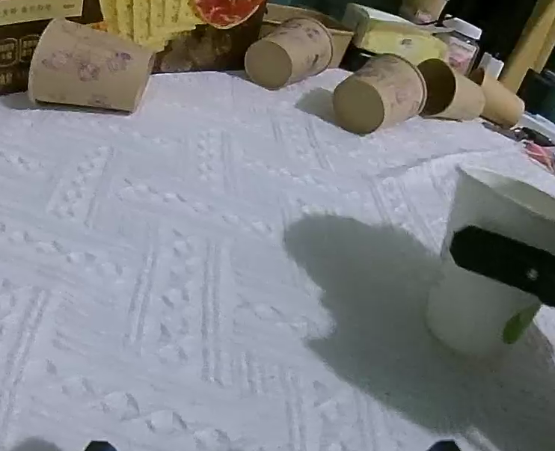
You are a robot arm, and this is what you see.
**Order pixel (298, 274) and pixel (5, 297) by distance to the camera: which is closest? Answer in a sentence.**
Of pixel (298, 274) and pixel (5, 297), the lower depth value goes to pixel (5, 297).

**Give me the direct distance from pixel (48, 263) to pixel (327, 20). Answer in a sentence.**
Pixel (327, 20) lies at a distance from pixel (48, 263) of about 55.5 cm.

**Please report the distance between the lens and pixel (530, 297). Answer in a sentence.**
As far as I can tell, pixel (530, 297) is 19.0 cm from the camera.

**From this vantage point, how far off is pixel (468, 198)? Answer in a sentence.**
The image puts pixel (468, 198) at a depth of 19.4 cm.

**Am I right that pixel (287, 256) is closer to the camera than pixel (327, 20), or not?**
Yes.

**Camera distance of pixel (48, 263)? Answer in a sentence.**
The camera is separated from pixel (48, 263) by 20.1 cm.

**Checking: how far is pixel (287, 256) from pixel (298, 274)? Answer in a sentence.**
In the real scene, pixel (287, 256) and pixel (298, 274) are separated by 1.4 cm, point to point.

